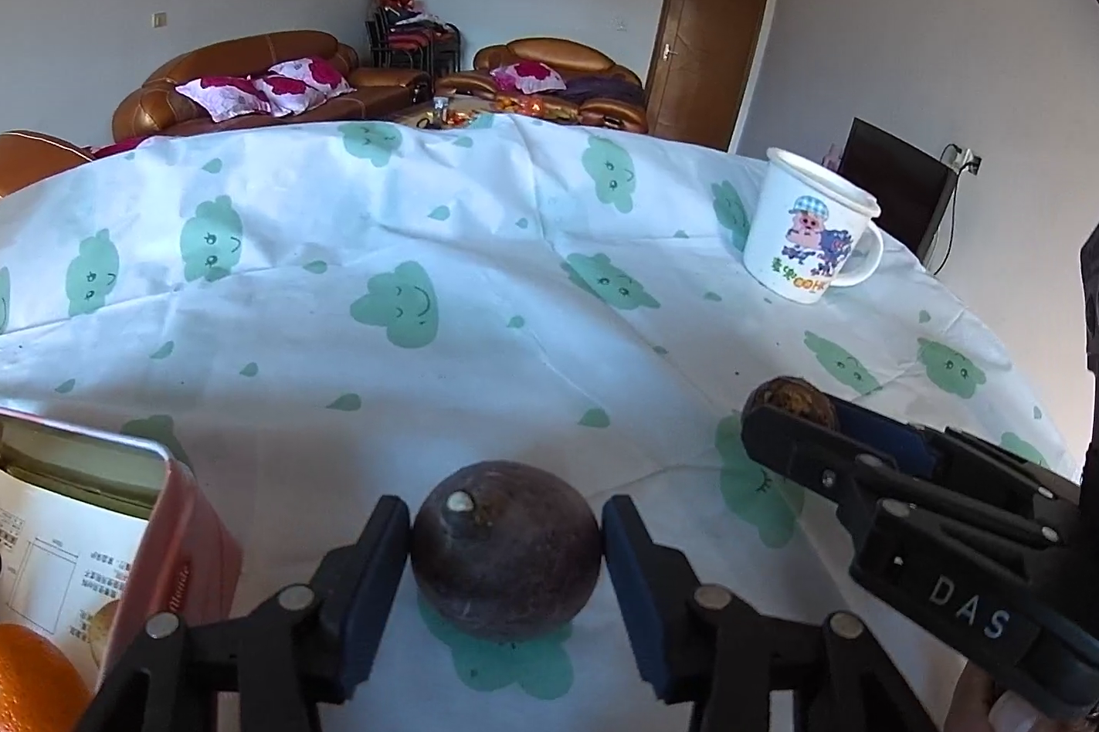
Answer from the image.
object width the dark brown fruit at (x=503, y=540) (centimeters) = 4.6
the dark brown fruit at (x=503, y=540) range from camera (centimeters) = 10.1
